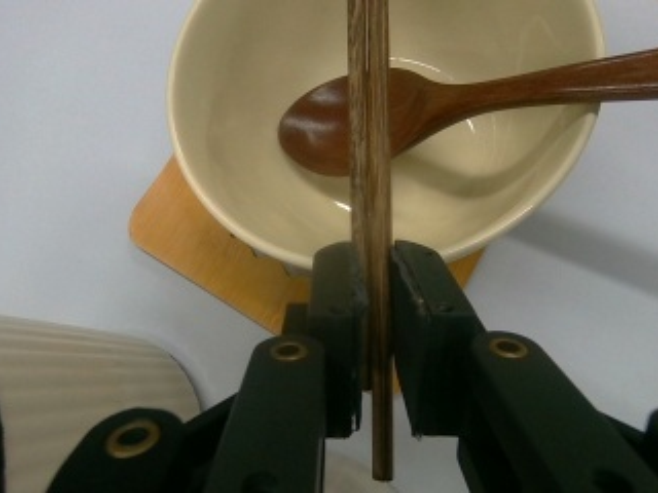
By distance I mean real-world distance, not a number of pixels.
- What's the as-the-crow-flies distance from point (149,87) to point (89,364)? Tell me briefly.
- Estimated: 5.8 inches.
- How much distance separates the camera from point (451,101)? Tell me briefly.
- Roughly 5.2 inches.
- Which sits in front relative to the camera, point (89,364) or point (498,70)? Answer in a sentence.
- The closer one is point (89,364).
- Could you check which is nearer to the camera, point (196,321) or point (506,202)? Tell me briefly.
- Should be point (506,202).
